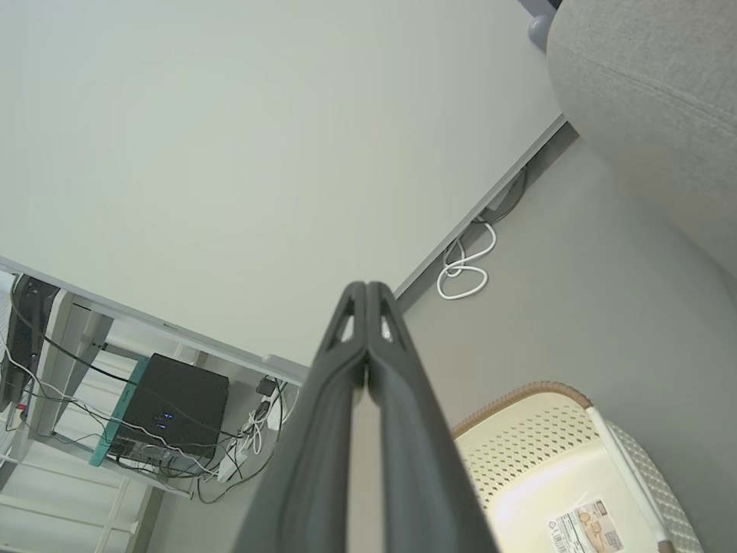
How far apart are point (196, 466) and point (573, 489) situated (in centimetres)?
179.9

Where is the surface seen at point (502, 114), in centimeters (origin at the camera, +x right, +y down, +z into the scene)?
(24.4, -29.7, 67.5)

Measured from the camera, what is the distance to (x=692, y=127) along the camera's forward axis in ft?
0.67

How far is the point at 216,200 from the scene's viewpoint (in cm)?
73.3

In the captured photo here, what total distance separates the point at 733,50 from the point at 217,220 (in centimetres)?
76.3

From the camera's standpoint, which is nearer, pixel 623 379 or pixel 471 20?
pixel 623 379

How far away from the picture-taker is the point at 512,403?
0.43m

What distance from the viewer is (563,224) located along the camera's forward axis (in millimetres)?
669

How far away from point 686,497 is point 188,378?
2.25 metres

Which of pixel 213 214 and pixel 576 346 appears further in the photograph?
pixel 213 214

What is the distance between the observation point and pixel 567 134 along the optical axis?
2.474 ft

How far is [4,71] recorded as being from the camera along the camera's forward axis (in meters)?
0.56

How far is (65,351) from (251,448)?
74.6cm

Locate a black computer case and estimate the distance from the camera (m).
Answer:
(169, 407), 1.858 m

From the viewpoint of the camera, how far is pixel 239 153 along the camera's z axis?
0.68 metres

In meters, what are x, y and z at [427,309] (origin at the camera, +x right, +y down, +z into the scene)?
(0.142, 0.079, 0.903)

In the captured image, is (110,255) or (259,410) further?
(259,410)

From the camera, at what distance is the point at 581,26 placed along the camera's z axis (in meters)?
0.31
